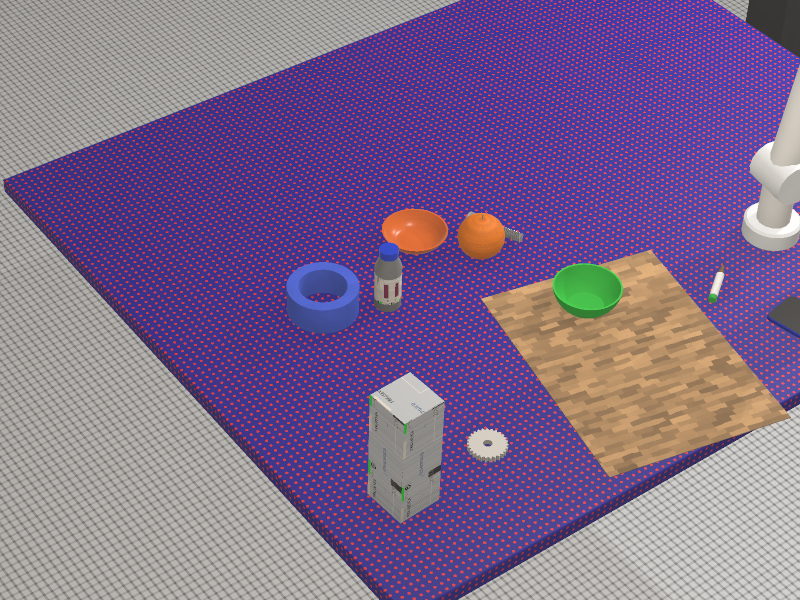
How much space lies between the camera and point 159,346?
9.592 feet

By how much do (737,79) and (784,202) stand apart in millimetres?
489

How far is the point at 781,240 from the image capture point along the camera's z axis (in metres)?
3.109

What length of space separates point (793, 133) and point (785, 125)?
0.059 feet

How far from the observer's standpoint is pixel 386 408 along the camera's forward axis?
2.561 m

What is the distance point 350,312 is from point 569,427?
388 mm

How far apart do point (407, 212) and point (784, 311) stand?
2.045 ft

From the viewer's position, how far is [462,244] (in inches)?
120.72

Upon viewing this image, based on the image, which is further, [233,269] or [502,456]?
[233,269]

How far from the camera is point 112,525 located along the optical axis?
12.077 feet

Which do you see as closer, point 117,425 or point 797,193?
point 797,193

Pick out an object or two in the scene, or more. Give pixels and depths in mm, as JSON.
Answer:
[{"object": "gear", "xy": [485, 451], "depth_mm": 2766}]

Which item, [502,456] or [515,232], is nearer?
[502,456]

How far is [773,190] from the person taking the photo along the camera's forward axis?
3.050 m

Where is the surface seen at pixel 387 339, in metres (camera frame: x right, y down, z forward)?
(-0.019, 0.060, 2.949)

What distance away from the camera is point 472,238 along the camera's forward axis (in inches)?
120.04

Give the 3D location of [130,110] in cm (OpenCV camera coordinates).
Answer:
(-65.2, -45.9, 466.8)

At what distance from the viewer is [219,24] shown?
4953mm
